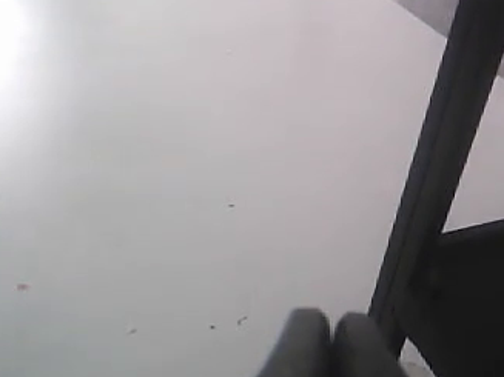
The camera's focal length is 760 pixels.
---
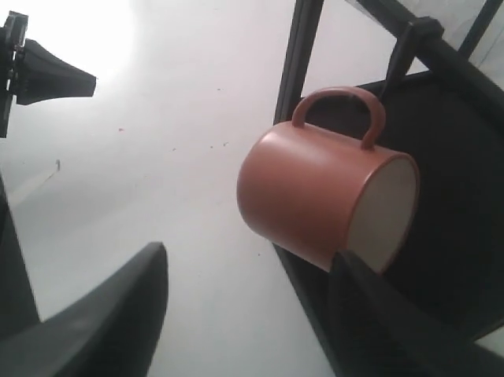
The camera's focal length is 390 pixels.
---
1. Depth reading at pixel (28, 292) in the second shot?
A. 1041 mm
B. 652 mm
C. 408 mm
C
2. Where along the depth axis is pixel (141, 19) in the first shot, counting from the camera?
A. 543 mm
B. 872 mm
B
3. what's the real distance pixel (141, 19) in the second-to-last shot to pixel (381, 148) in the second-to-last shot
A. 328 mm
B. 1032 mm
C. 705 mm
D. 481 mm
A
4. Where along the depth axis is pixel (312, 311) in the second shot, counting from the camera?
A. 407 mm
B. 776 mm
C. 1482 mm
A
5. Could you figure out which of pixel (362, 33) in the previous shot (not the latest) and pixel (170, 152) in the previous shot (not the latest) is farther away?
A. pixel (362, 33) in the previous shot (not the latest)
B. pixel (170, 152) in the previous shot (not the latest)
A
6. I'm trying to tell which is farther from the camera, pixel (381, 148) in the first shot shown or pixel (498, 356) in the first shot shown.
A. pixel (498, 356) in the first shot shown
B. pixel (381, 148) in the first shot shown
B
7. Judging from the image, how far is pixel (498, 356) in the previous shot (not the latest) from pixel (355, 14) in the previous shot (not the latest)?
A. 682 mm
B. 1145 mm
A
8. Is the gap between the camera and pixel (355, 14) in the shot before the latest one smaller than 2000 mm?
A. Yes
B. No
A
